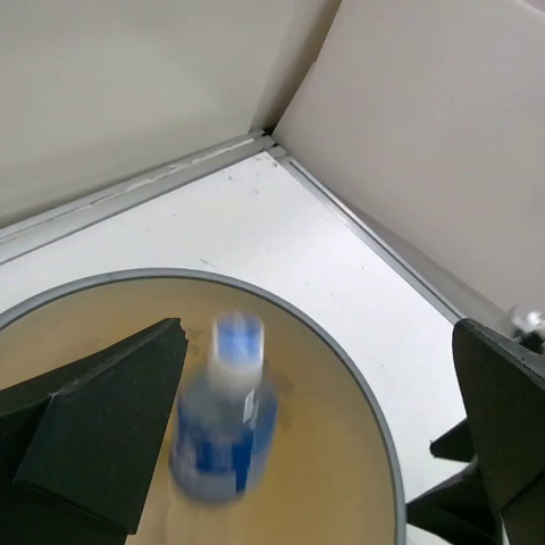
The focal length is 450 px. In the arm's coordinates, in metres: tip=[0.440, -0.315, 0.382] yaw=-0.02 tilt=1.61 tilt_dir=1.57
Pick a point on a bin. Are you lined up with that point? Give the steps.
Bin: at (329, 488)
Where the gripper would land if lowered vertically: (151, 540)
Gap right in the image ≈ 0.092 m
Gap up in the image ≈ 0.009 m
Image right, in the arm's axes = (cos(yaw), sin(yaw)) = (cos(-0.02), sin(-0.02)) = (1.000, -0.020)
Image up, in the arm's axes = (-sin(yaw), cos(yaw)) = (0.020, 1.000)
Move = gap right × image right + gap up × image up = 0.092 × (1.000, -0.020) + 0.009 × (0.020, 1.000) = (0.092, 0.007) m
Target = tip + move = (0.440, -0.315) + (0.092, 0.007) = (0.532, -0.308) m
Length of the move = √(0.092² + 0.007²) = 0.092 m
Lined up (within 0.02 m)? 0.092 ≥ 0.02, so no
